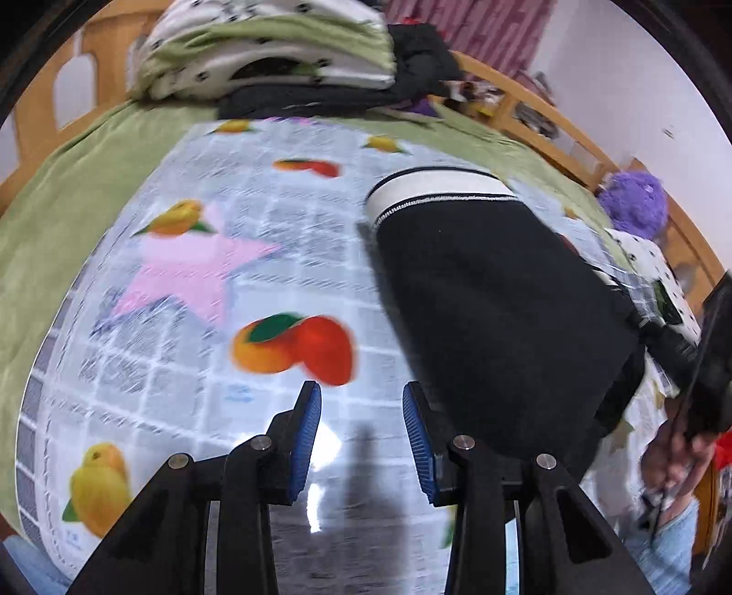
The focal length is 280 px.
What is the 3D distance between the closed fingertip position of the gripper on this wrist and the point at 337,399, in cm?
4.6

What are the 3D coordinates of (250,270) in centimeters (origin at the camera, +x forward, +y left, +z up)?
(20.7, 8.7, 3.7)

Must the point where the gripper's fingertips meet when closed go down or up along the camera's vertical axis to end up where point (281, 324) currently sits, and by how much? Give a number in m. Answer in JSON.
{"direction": "up", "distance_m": 0.031}

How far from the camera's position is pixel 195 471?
0.064 metres

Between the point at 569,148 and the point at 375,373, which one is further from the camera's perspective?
the point at 569,148

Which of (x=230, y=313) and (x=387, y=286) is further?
(x=387, y=286)

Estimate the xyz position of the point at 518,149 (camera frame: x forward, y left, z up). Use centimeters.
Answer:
(76.8, -56.9, 60.9)

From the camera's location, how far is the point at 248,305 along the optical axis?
19.0 cm

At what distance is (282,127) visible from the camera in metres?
0.363

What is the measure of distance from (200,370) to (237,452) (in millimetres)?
107

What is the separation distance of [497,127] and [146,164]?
1.137 meters

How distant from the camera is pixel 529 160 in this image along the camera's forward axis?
755mm

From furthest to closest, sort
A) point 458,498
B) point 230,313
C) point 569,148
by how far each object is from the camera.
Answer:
point 569,148 → point 230,313 → point 458,498

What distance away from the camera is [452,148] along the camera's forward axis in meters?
0.532

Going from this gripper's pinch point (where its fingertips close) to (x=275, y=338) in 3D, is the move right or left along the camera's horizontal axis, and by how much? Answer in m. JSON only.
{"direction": "left", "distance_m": 0.057}

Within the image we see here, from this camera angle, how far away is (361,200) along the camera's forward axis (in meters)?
0.295

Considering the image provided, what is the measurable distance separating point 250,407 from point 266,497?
0.098 meters

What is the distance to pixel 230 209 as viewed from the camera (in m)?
0.239

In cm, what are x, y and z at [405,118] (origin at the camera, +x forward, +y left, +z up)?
(55.5, -10.6, 48.6)

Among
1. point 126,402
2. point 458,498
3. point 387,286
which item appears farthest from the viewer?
point 387,286

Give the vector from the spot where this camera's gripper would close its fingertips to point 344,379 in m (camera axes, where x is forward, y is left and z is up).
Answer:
(0.049, 0.011, -0.005)

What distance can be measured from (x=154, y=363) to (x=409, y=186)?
0.241m

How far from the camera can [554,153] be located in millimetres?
865

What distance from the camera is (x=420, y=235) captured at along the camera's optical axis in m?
0.203

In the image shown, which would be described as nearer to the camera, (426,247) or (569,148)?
(426,247)

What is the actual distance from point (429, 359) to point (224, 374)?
0.434 feet

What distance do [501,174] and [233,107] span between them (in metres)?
0.573
